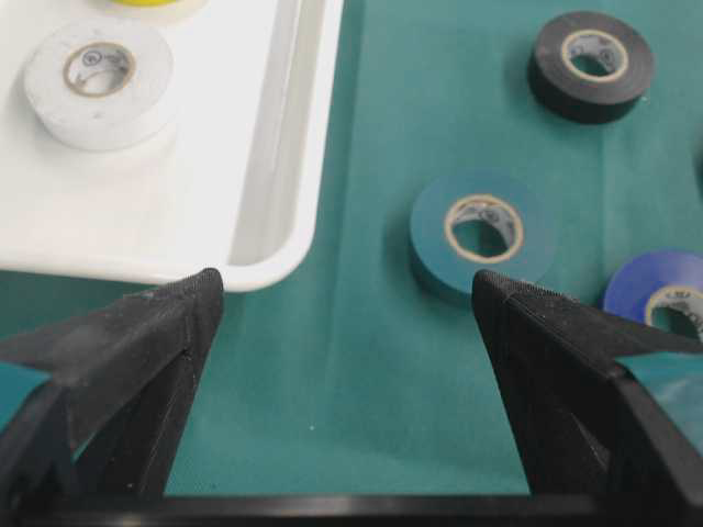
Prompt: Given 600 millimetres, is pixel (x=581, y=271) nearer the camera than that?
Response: Yes

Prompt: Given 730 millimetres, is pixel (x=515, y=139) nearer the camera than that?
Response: Yes

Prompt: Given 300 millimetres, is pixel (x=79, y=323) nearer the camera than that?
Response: Yes

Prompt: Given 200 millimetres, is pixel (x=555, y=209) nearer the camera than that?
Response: No

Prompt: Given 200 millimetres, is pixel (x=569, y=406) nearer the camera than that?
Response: Yes

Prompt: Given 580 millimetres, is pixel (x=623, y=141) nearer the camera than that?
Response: Yes

